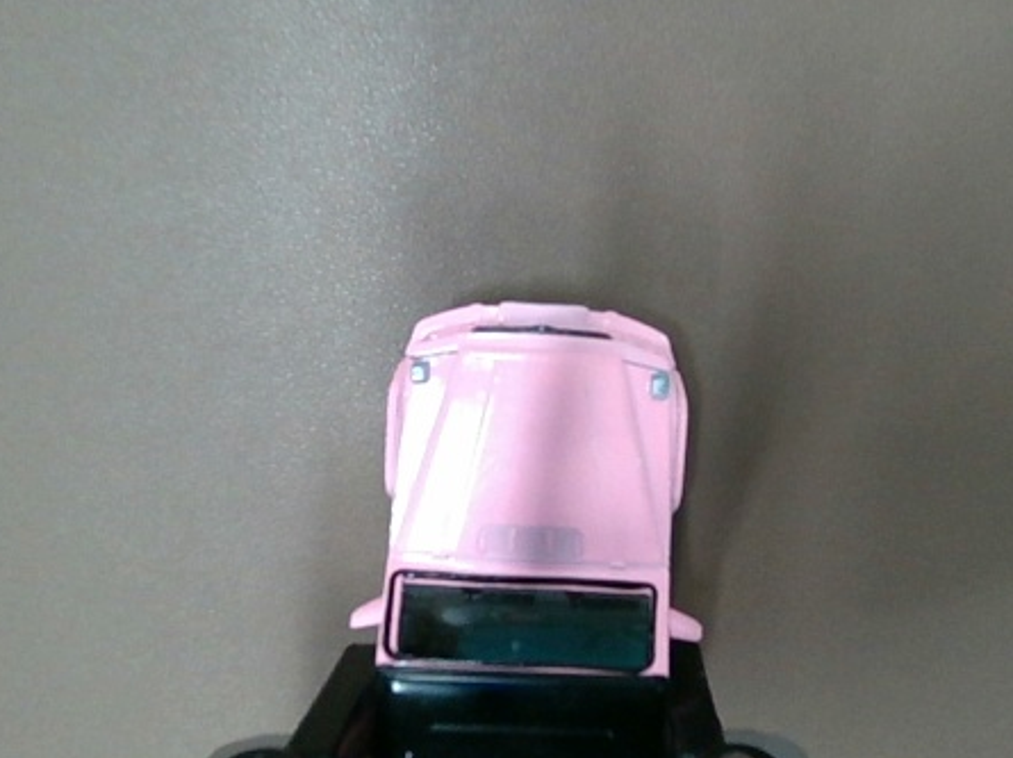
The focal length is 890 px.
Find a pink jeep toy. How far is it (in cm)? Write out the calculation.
Pixel: (538, 417)
Edge pixels: (524, 667), (533, 305)
Size in the image = √((533 − 524)² + (667 − 305)²) = 362 px
Actual size ≈ 5.7 cm
Depth = focal length × actual size / size in the image = 890 × 5.7 / 362 = 14.0 cm
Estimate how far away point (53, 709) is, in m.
0.176
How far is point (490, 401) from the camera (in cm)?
13.8
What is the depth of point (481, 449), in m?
0.137
